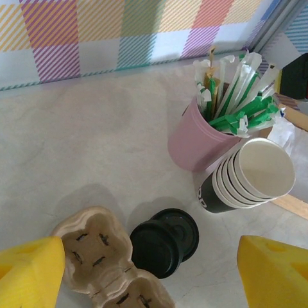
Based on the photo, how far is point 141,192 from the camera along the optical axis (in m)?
0.476

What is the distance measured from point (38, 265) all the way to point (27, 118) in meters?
0.474

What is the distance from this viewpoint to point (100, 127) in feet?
1.682

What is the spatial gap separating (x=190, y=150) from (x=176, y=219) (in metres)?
0.124

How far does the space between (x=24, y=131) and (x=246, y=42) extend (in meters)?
0.636

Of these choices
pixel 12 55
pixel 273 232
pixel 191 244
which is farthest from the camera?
pixel 273 232

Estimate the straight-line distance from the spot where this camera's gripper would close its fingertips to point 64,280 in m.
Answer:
0.296

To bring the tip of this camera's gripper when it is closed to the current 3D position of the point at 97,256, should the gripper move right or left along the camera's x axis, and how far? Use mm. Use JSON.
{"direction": "left", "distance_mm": 86}

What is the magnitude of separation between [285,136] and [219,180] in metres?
0.290

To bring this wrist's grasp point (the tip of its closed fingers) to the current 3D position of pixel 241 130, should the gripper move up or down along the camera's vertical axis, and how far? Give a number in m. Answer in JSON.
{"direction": "up", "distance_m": 0.066}

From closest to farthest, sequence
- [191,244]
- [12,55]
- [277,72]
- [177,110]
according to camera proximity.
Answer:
[277,72] < [191,244] < [12,55] < [177,110]

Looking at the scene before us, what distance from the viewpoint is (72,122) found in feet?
1.650

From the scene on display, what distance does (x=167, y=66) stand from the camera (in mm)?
639

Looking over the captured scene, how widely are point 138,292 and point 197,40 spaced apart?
569 millimetres

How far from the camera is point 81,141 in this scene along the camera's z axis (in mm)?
490

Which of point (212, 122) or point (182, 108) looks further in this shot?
point (182, 108)

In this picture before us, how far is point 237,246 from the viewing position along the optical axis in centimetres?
47.6

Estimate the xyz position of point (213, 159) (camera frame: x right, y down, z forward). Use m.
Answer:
(0.109, 0.011, 0.466)

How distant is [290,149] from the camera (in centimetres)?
57.2

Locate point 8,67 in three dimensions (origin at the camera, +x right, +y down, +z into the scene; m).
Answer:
(-0.279, -0.166, 0.474)

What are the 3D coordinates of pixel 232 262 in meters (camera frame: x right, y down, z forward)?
(0.144, 0.198, 0.461)

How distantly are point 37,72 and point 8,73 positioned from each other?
0.054m

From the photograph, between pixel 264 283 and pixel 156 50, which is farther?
pixel 156 50

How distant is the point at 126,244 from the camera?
36.6 cm

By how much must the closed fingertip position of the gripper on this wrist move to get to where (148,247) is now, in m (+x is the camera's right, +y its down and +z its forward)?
(-0.008, 0.107, 0.292)

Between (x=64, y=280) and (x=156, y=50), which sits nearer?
(x=64, y=280)

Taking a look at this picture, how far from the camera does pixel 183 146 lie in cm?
46.8
